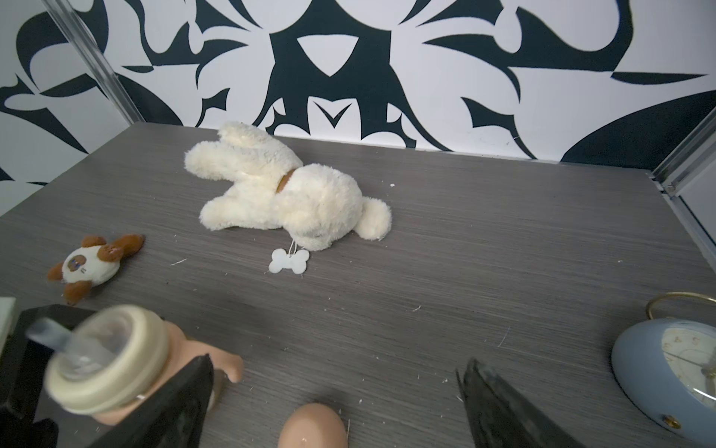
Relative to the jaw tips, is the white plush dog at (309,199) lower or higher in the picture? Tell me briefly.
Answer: In the picture, the white plush dog at (309,199) appears higher than the jaw tips.
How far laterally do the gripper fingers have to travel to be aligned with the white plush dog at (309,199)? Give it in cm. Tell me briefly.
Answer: 4.2 cm to the left, approximately.
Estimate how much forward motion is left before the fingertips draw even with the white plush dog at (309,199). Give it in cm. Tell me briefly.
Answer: Estimated 20.5 cm.
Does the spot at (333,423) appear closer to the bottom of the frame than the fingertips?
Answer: Yes.
